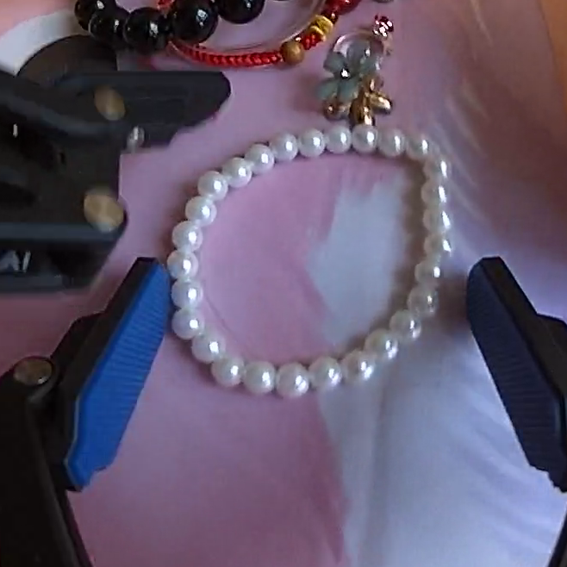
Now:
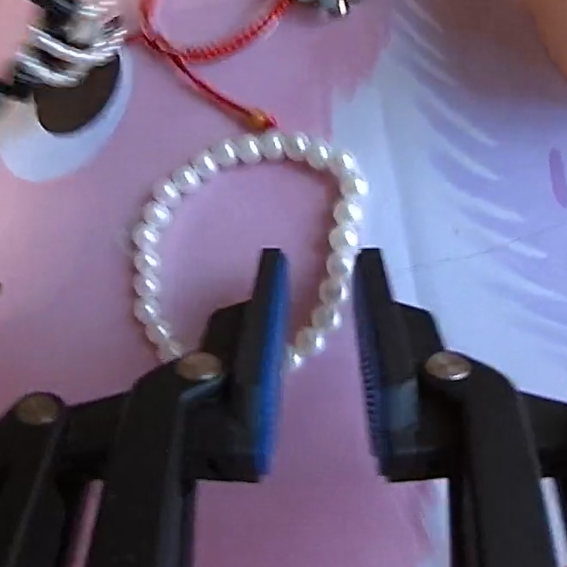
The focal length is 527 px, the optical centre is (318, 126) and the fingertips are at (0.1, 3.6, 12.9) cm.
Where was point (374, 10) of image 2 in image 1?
[411, 108]
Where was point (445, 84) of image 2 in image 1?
[469, 214]
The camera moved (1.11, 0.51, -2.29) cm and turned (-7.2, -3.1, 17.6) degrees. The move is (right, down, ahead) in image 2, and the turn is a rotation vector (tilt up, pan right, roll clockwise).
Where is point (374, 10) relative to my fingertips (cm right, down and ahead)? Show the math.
In image 1: (411, 108)
Lens distortion: small
Without the rotation = (411, 108) rotated by (7.2, 3.1, -17.6) degrees = (422, 9)
Disparity in x = 422 − 374 = 48 px
Pixels from centre = 422 − 318 = 104 px
Depth = (focal length × move right − pixels from centre × move ahead) / disparity = (527 × 1.11 − 104 × (-2.29)) / 48 = (584.97 − (-238.16)) / 48 = 823.13 / 48 = 17.1 cm
Right of the camera = (x − centre x) × depth / focal length = (374 − 318) × 17.1 / 527 = 1.8 cm
Down from the camera = (y − centre y) × depth / focal length = (10 − 126) × 17.1 / 527 = -3.8 cm
Offset = (right, down, depth) − fingertips = (1.8, -3.8, 17.1) − (0.1, 3.6, 12.9) = (1.7, -7.4, 4.2) cm
Would the fingertips close on that exact spot? no
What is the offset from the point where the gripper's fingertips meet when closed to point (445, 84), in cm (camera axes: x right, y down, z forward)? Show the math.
In image 1: (469, 214)
Lens distortion: small
Without the rotation = (469, 214) rotated by (7.2, 3.1, -17.6) degrees = (508, 95)
Disparity in x = 508 − 445 = 63 px
Pixels from centre = 508 − 318 = 190 px
Depth = (focal length × move right − pixels from centre × move ahead) / disparity = (527 × 1.11 − 190 × (-2.29)) / 63 = (584.97 − (-435.1)) / 63 = 1020.07 / 63 = 16.2 cm
Right of the camera = (x − centre x) × depth / focal length = (445 − 318) × 16.2 / 527 = 3.9 cm
Down from the camera = (y − centre y) × depth / focal length = (84 − 126) × 16.2 / 527 = -1.3 cm
Offset = (right, down, depth) − fingertips = (3.9, -1.3, 16.2) − (0.1, 3.6, 12.9) = (3.8, -4.9, 3.3) cm
Would the fingertips close on that exact spot? no
